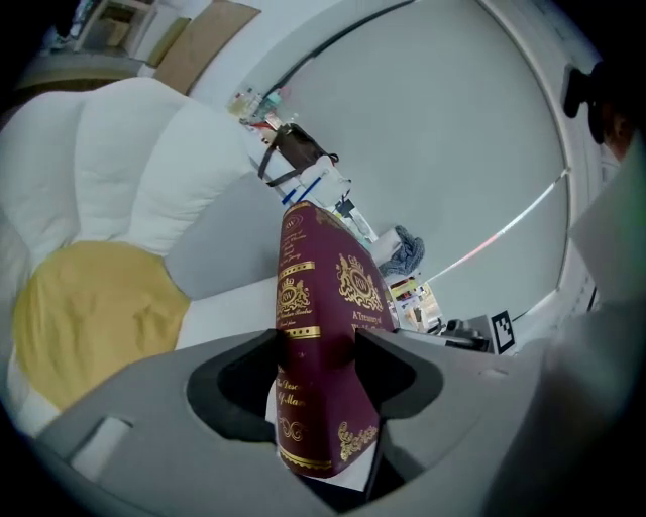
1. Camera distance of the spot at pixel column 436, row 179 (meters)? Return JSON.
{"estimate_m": 0.727}
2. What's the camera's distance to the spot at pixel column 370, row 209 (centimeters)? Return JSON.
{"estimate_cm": 88.9}
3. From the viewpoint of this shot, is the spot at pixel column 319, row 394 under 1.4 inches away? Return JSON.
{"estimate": false}
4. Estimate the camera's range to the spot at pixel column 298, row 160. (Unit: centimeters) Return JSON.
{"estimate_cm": 77.9}
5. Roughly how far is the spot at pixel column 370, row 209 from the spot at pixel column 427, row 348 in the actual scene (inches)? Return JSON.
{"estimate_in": 36.6}
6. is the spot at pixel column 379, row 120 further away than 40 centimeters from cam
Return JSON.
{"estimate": true}
